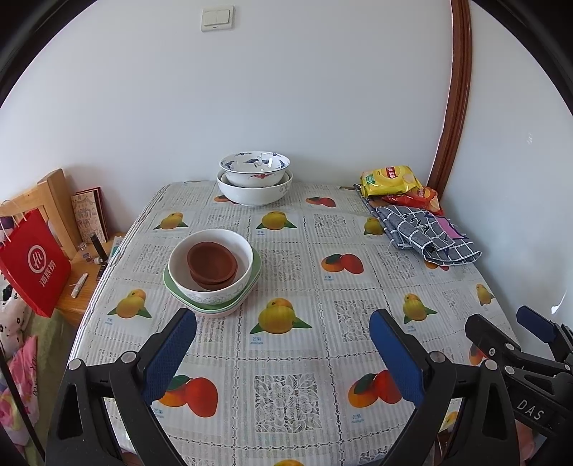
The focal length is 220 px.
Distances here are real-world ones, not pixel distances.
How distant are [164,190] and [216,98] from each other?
0.318 metres

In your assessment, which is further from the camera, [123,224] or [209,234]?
[123,224]

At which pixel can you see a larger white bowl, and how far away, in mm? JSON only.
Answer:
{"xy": [255, 192], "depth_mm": 478}

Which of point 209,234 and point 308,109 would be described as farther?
point 308,109

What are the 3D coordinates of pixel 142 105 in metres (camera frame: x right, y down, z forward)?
(-0.429, -0.442, 0.463)

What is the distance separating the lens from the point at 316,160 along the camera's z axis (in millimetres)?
646

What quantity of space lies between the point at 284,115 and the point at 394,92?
1.235 feet

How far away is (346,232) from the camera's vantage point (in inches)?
19.40

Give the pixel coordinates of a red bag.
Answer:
[34,262]

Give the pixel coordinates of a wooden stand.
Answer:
[57, 201]

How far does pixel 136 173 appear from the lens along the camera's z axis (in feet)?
1.950

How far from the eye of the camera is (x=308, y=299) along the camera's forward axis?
346 millimetres

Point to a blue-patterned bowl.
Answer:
(255, 167)

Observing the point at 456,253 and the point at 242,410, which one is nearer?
the point at 242,410

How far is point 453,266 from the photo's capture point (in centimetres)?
42.5

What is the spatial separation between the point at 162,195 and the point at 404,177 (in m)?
0.708

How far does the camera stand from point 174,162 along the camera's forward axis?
1.964 ft

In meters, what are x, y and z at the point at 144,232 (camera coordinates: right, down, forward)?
(-0.319, -0.040, 0.438)

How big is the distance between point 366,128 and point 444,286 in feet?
1.687

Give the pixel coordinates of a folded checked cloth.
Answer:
(426, 233)

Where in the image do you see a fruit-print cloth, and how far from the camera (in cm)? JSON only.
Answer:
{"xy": [287, 358], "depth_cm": 26.5}

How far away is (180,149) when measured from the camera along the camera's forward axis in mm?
577

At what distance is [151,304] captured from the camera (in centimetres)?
30.5
